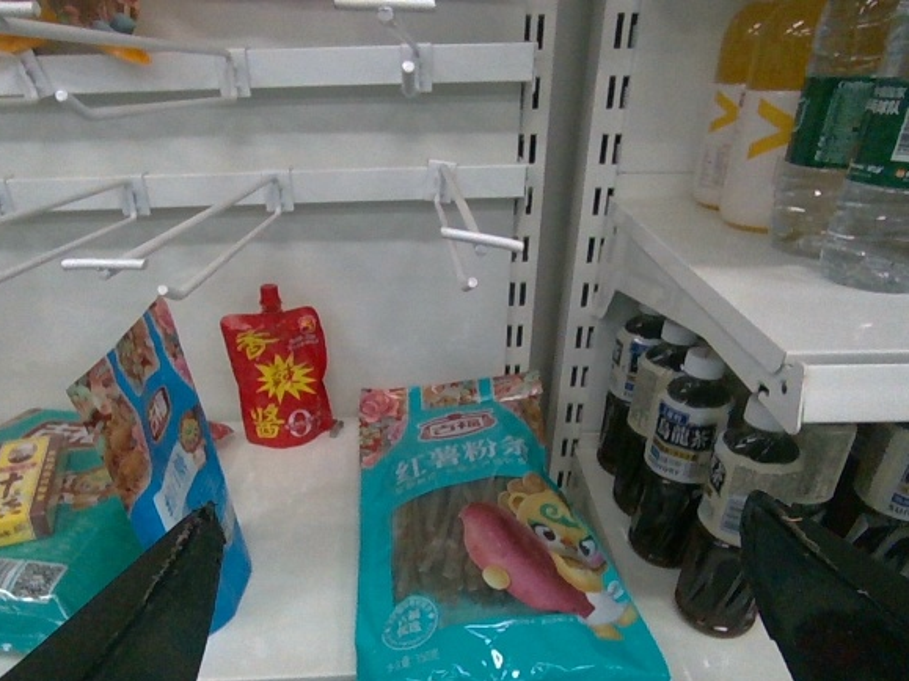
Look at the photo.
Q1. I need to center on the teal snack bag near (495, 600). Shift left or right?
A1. right

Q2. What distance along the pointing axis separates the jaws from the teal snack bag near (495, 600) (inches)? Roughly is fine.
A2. 9 inches

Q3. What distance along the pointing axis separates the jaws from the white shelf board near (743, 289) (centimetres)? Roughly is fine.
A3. 29 centimetres

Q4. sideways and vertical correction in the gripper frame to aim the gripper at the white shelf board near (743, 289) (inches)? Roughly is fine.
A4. right 8 inches, down 3 inches

